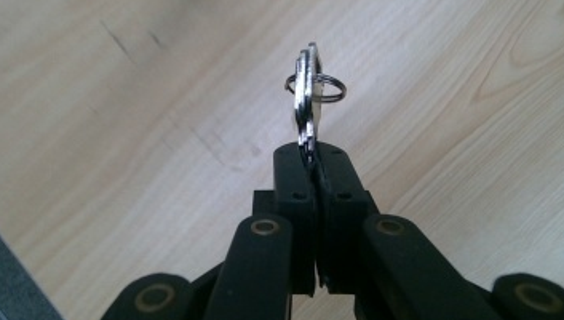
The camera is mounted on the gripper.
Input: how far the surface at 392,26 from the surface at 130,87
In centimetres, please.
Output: Around 17.2 centimetres.
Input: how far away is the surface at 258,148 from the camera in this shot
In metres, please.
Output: I'd say 0.215 metres.
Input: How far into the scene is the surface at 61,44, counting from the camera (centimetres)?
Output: Somewhere near 23.4 centimetres.
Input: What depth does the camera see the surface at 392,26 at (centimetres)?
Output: The depth is 21.2 centimetres.
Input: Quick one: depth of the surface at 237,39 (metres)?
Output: About 0.221 metres.
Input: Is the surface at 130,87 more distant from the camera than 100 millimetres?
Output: Yes
